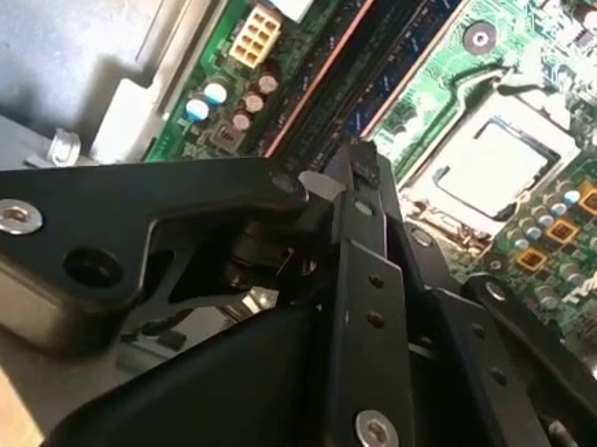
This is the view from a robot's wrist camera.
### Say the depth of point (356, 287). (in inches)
3.5 in or so.

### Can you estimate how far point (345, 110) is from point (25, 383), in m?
I'd say 0.150 m.

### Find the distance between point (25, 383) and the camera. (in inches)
2.6 in, roughly.

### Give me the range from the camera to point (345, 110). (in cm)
The camera is 19.5 cm from point (345, 110).

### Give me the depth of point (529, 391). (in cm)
About 10.0 cm.

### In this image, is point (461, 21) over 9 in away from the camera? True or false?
false

